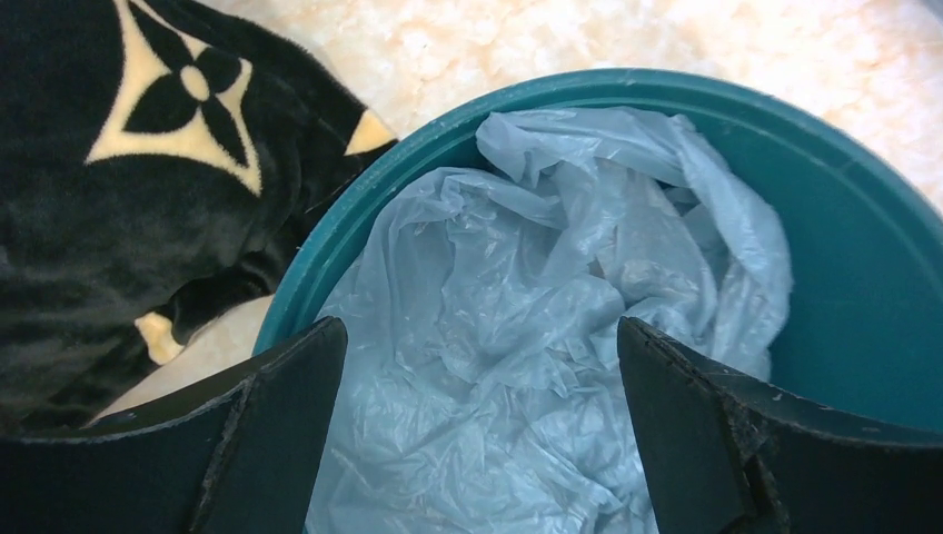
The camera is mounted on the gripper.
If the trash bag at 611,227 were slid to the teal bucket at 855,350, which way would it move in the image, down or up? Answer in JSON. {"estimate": "down"}
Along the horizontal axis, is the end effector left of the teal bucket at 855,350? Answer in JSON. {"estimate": true}
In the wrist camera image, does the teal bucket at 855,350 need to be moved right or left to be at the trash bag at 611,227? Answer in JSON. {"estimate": "left"}
